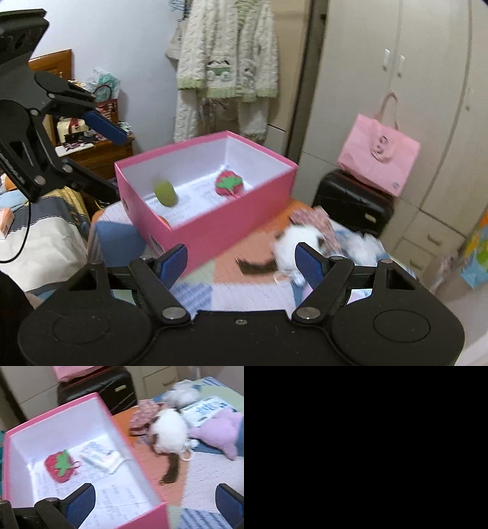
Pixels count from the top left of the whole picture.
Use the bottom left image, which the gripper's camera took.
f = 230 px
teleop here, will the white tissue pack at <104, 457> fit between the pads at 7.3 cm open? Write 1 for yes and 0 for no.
1
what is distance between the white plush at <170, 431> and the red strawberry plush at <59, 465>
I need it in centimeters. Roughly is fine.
About 22 cm, straight-line.
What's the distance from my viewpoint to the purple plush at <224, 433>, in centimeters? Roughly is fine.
Depth: 42 cm.
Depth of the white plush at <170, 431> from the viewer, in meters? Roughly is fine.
0.41 m from the camera.
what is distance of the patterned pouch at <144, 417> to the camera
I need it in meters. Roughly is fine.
0.46 m from the camera.
